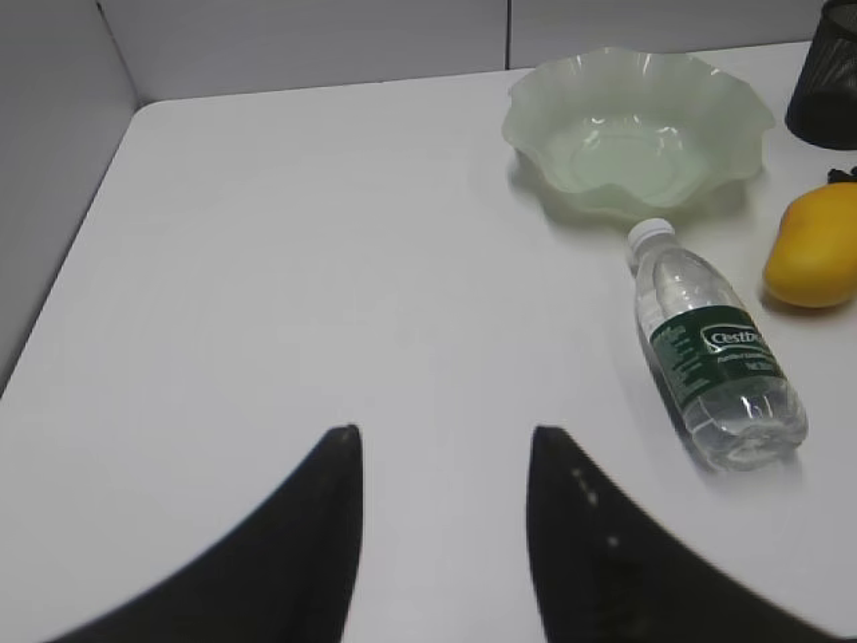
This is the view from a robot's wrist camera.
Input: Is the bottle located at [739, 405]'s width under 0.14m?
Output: yep
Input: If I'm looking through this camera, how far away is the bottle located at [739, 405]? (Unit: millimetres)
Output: Roughly 340mm from the viewpoint.
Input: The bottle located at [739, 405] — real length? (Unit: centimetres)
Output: It measures roughly 18cm.
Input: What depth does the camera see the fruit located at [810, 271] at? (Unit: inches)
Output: Somewhere near 17in.
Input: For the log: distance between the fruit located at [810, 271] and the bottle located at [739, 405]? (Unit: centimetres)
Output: About 14cm, straight-line.
